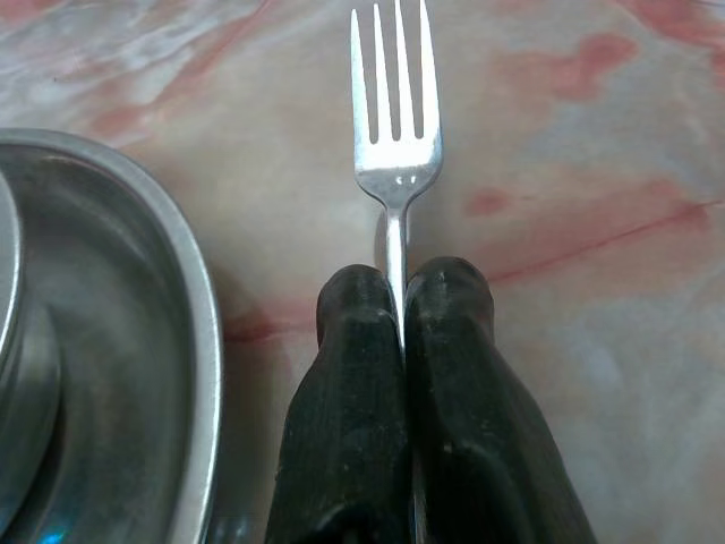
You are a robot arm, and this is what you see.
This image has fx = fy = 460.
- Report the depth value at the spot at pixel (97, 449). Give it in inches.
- I'd estimate 4.5 inches.
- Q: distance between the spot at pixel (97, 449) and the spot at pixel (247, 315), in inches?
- Approximately 1.9 inches.
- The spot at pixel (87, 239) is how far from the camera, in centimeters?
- It's about 13.4 centimeters away.
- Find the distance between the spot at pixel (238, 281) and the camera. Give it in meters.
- Roughly 0.136 meters.
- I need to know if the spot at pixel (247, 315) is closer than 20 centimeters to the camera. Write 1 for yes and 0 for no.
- 1
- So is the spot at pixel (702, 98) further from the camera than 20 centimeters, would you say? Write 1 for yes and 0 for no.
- 0
